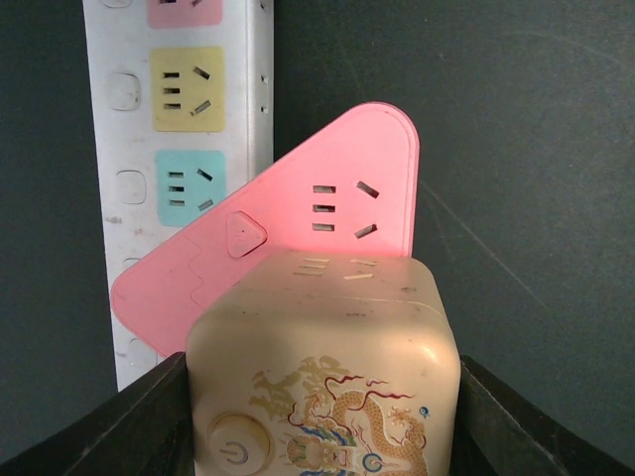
When the pink adapter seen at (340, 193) is spotted after the white socket strip during a straight side-to-side glance across the photo, toward which side, left or right, is the glance moving? -> right
If a plan requires the white socket strip to be left of the gripper in the camera view, is that requirement met? -> yes
